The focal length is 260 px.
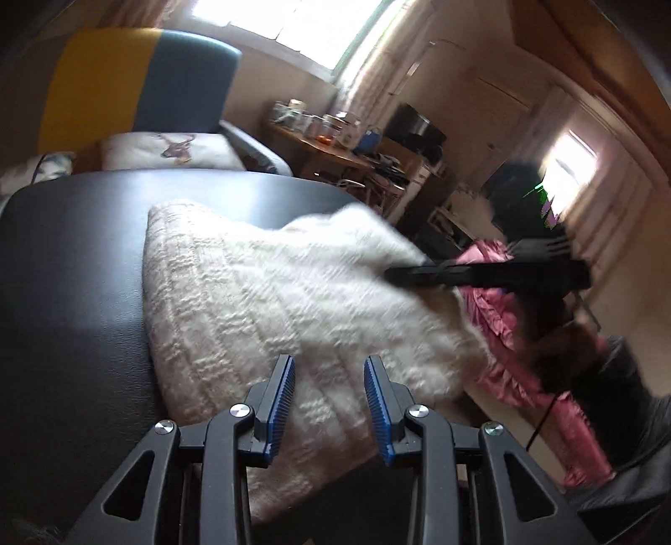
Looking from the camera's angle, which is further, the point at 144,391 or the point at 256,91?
the point at 256,91

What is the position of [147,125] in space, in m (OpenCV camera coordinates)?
(-0.655, -0.595, 0.591)

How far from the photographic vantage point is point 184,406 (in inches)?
3.70

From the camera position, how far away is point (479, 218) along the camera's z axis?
2.615 meters

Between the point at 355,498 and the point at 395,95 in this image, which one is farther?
the point at 395,95

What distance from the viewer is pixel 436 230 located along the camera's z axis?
2.779 metres

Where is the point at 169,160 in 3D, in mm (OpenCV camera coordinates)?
(-483, -395, 582)

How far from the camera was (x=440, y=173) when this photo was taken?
2.660 m

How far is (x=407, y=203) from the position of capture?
243.1cm

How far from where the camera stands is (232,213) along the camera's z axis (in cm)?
38.5

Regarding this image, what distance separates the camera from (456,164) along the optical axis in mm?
2545

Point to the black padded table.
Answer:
(84, 252)

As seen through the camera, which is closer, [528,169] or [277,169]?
[528,169]

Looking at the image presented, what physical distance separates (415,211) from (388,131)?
3.538 feet

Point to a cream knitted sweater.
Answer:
(273, 302)

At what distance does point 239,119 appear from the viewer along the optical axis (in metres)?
1.138

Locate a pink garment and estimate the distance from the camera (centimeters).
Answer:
[495,336], 84.9 centimeters

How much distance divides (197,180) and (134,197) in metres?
0.150

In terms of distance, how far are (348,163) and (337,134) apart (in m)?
0.327

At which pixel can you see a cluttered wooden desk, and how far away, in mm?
(318, 147), 1112 mm

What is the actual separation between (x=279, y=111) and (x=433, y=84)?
75.97 inches

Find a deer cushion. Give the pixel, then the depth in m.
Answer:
[168, 151], 0.581 m
